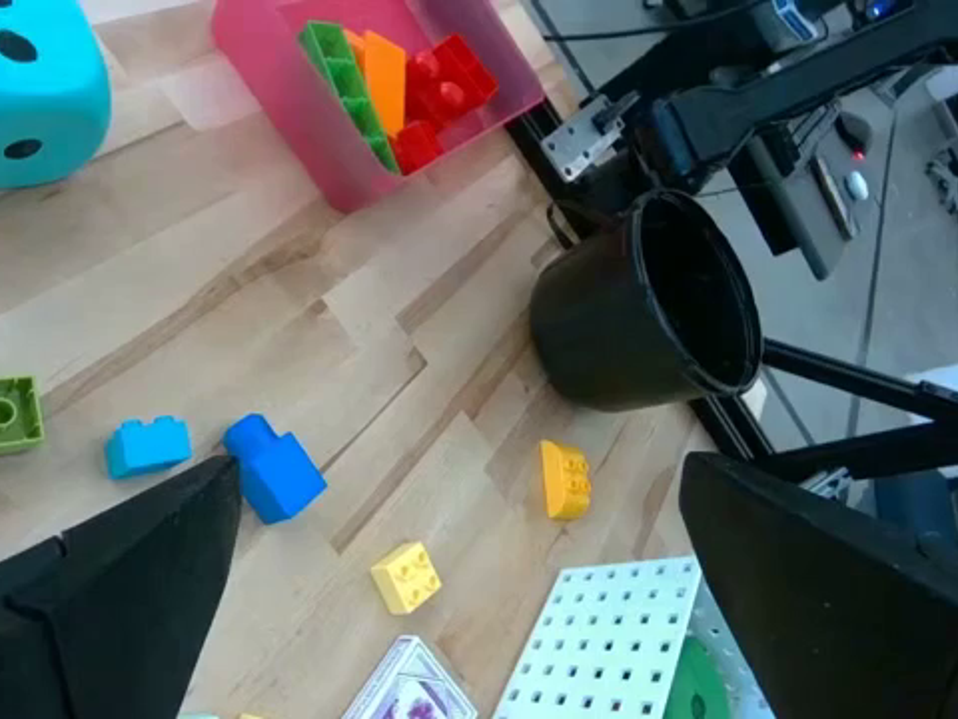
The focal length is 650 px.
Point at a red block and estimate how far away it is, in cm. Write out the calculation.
Location: (450, 78)
Edge pixels: (425, 52), (461, 114)
Size in pixels = sqrt((461 - 425)^2 + (114 - 52)^2) = 72 px
Actual size: about 6.0 cm
Depth = focal length * actual size / size in pixels = 650 * 6.0 / 72 = 54.2 cm
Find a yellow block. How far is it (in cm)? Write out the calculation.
Location: (406, 576)
Edge pixels: (393, 552), (419, 604)
Size in pixels = sqrt((419 - 393)^2 + (604 - 552)^2) = 58 px
Actual size: about 3.5 cm
Depth = focal length * actual size / size in pixels = 650 * 3.5 / 58 = 39.2 cm
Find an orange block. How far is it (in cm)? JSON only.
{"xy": [384, 52], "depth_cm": 51.4}
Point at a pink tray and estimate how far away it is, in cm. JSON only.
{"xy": [286, 100], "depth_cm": 44.3}
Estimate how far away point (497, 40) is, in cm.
59.7
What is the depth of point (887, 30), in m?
0.530
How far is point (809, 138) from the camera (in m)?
1.027
